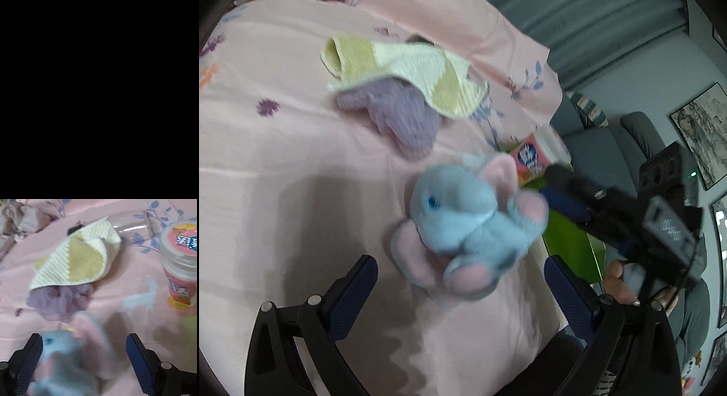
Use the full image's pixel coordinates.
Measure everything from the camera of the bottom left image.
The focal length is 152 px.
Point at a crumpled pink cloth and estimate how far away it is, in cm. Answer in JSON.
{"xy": [8, 226], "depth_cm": 50.5}
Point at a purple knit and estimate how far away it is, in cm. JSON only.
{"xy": [62, 300], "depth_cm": 20.9}
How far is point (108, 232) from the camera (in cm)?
24.3
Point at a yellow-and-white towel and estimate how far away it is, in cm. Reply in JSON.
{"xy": [76, 258], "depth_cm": 22.9}
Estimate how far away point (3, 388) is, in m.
0.053
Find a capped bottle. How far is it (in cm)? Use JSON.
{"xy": [189, 268], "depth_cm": 9.7}
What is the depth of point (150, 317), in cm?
18.7
